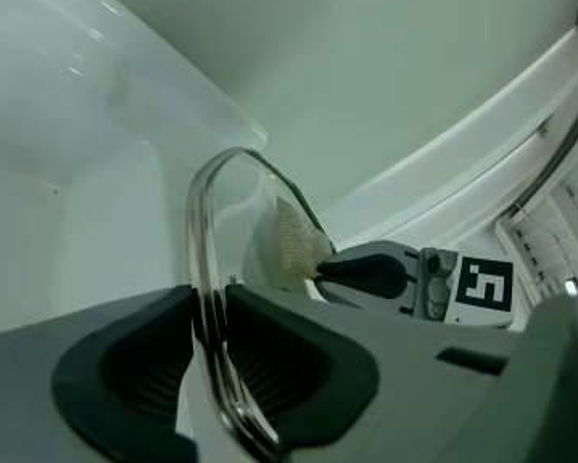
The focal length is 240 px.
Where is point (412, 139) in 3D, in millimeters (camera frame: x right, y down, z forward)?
(534, -352, 985)

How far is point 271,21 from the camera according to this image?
361mm

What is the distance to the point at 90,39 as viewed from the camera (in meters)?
0.14

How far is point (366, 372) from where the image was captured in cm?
6.0

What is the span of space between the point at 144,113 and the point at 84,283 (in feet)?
0.66

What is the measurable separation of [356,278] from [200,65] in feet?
1.49

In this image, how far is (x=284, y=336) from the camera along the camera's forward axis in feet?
0.27

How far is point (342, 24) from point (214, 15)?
0.28 m

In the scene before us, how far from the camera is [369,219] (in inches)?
46.64

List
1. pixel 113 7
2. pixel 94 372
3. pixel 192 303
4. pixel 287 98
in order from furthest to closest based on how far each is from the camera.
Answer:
1. pixel 287 98
2. pixel 113 7
3. pixel 192 303
4. pixel 94 372

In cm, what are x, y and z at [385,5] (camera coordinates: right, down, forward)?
(26.2, -47.2, 41.5)

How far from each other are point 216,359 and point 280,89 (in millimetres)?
568

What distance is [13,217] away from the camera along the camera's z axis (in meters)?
0.13

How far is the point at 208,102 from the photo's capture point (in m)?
0.30

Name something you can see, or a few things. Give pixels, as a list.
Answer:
- lid [211, 243]

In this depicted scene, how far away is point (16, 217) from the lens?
0.13m

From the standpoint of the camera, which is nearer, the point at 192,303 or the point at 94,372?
the point at 94,372

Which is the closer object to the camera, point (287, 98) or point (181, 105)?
point (181, 105)
